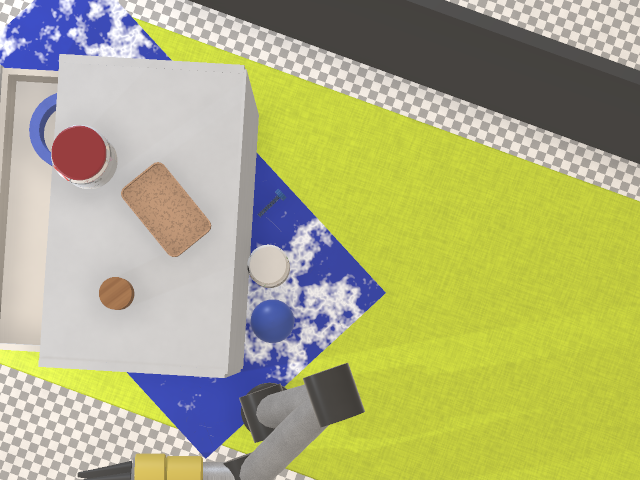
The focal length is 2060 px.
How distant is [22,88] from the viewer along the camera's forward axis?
2743 millimetres

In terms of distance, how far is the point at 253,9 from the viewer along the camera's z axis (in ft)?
12.208

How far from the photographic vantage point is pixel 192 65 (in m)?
2.642

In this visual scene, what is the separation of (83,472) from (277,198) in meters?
0.508

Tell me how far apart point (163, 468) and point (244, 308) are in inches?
10.40

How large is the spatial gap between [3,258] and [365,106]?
70.4 cm

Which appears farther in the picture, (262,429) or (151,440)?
(151,440)

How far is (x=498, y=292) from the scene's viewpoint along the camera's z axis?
10.372 ft

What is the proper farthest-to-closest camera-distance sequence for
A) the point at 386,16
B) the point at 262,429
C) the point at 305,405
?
the point at 386,16, the point at 262,429, the point at 305,405

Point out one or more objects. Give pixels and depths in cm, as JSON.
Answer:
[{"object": "cylinder", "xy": [116, 293], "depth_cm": 258.8}, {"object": "tray", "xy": [166, 209], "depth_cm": 263.0}]

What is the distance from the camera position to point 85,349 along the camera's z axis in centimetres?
262.4

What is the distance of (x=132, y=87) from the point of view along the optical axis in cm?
264.1

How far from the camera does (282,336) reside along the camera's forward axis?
122.24 inches

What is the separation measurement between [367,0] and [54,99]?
2.233ft

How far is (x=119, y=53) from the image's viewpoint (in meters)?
3.178

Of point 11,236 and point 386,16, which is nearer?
point 11,236

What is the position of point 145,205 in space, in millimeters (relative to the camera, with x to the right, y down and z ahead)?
(-223, -44, 2630)

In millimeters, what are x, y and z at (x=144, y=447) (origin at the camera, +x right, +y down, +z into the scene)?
(-329, 389, 3866)
